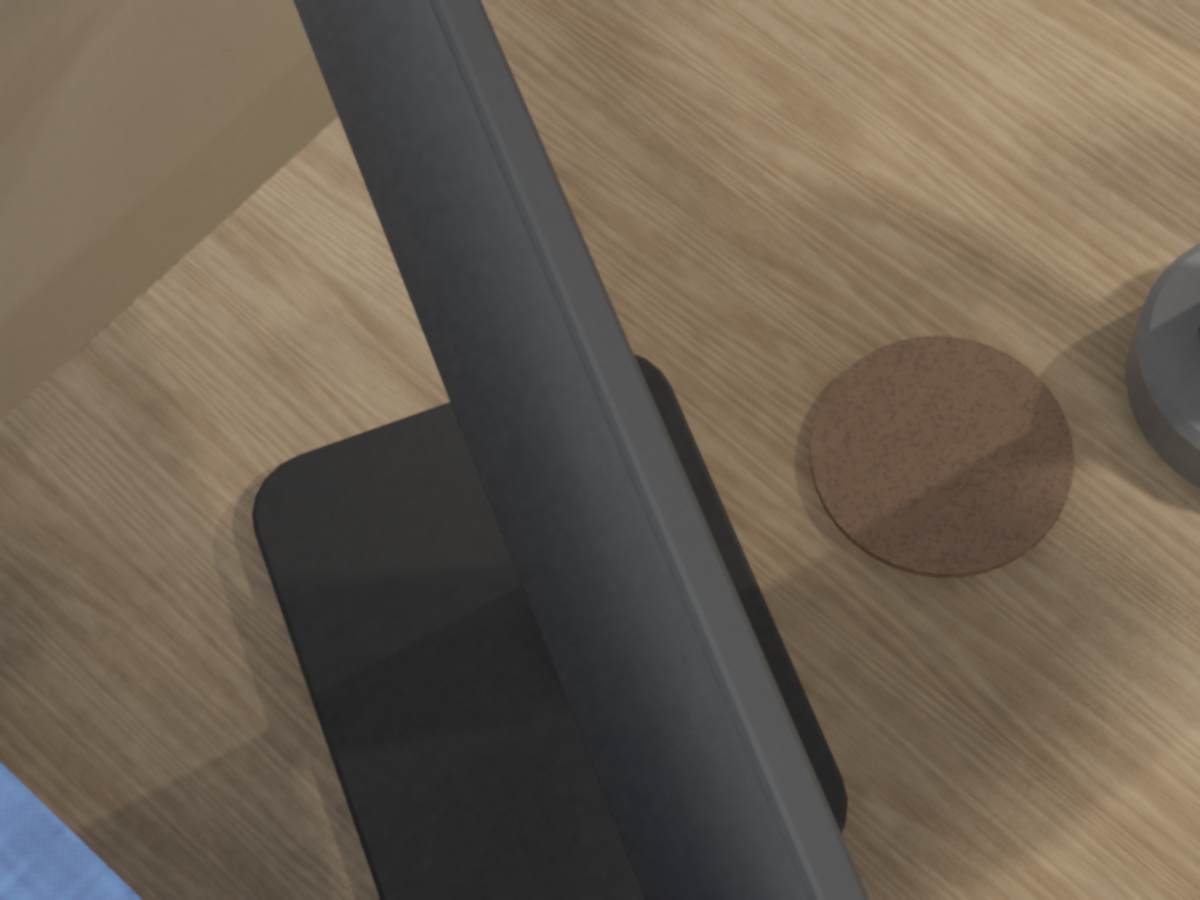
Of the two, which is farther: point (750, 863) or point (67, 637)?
point (67, 637)

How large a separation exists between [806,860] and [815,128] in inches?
24.66

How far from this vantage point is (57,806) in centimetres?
88.3

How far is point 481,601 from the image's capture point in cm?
90.0

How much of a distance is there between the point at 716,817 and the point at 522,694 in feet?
1.289

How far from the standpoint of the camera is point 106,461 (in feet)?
3.088

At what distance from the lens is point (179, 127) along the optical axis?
3.635 feet

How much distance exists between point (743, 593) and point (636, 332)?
0.122 m

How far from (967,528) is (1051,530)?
32mm

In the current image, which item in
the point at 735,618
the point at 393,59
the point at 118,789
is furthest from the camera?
the point at 118,789

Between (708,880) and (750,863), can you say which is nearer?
(750,863)

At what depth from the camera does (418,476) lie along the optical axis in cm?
92.3

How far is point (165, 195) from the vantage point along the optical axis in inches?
44.71

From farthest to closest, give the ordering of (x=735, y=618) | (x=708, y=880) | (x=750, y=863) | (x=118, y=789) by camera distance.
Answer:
(x=118, y=789) → (x=708, y=880) → (x=750, y=863) → (x=735, y=618)

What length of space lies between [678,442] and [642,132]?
14.7 cm

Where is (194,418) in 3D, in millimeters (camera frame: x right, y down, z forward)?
(-159, -12, 948)

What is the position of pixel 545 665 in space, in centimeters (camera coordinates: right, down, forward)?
(-2.0, 7.9, 88.9)

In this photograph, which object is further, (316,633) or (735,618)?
(316,633)

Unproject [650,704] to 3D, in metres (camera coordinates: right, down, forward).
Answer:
(0.011, 0.057, 0.543)

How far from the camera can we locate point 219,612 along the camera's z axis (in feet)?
2.995

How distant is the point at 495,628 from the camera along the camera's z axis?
2.939 feet

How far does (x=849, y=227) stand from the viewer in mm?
974

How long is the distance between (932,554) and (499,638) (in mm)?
166
